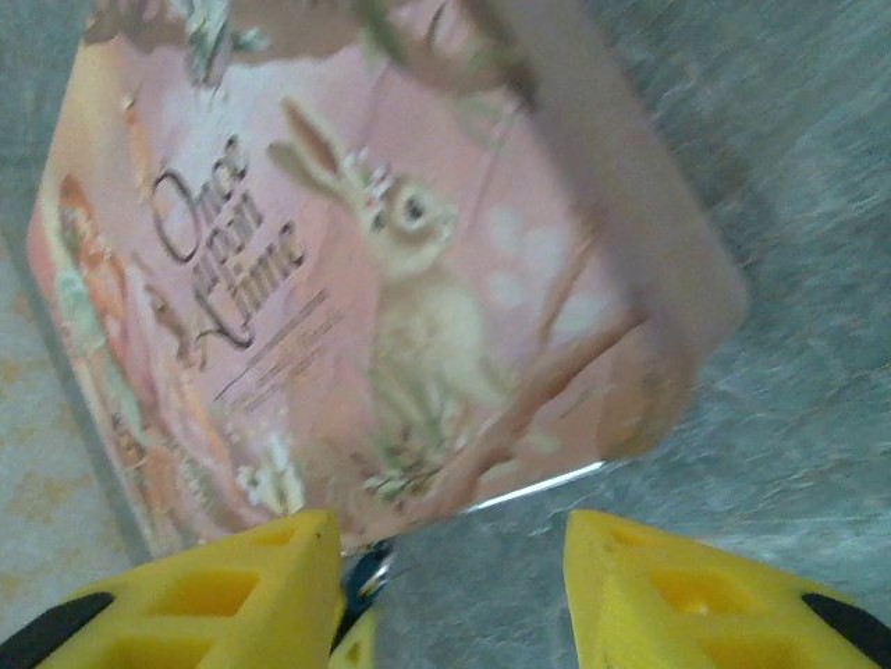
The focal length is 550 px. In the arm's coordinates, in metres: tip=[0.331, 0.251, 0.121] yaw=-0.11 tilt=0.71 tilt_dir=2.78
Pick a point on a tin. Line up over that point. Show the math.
Tin: pixel (391, 279)
Where the gripper would land: (514, 487)
Offset right in the image ≈ -0.031 m
Offset up in the image ≈ 0.038 m
Image right, in the arm's axes = (cos(yaw), sin(yaw)) = (cos(-0.11), sin(-0.11)) = (0.994, -0.110)
Image up, in the arm's axes = (-sin(yaw), cos(yaw)) = (0.110, 0.994)
Move = offset right × image right + offset up × image up = -0.031 × (0.994, -0.110) + 0.038 × (0.110, 0.994) = (-0.027, 0.041) m
New position = tip + move = (0.331, 0.251) + (-0.027, 0.041) = (0.304, 0.292) m
Distance to move = √((-0.027)² + 0.041²) = 0.049 m
Lined up before moving (within 0.02 m)? 0.049 ≥ 0.02, so no
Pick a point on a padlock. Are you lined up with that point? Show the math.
Padlock: pixel (365, 574)
Where the gripper would land: (514, 487)
Offset right in the image ≈ -0.064 m
Offset up in the image ≈ -0.065 m
Image right, in the arm's axes = (cos(yaw), sin(yaw)) = (cos(-0.11), sin(-0.11)) = (0.994, -0.110)
Image up, in the arm's axes = (-sin(yaw), cos(yaw)) = (0.110, 0.994)
Move = offset right × image right + offset up × image up = -0.064 × (0.994, -0.110) + (-0.065) × (0.110, 0.994) = (-0.071, -0.058) m
New position = tip + move = (0.331, 0.251) + (-0.071, -0.058) = (0.260, 0.193) m
Distance to move = √((-0.071)² + (-0.058)²) = 0.092 m
Lined up (within 0.02 m)? 0.092 ≥ 0.02, so no
